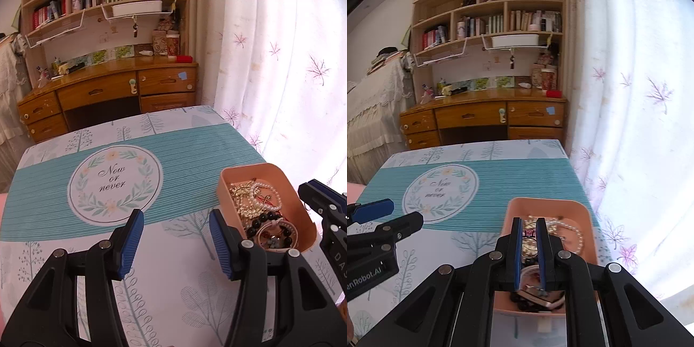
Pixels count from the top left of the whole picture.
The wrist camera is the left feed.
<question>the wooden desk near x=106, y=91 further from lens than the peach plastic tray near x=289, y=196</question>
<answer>yep</answer>
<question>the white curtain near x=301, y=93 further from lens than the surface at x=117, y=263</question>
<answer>yep</answer>
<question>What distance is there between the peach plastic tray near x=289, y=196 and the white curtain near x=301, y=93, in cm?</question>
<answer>24.3 cm</answer>
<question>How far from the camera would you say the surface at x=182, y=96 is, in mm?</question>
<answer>920 mm</answer>
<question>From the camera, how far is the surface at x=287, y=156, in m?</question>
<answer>0.371 m</answer>
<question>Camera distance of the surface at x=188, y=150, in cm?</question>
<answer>36.9 cm</answer>
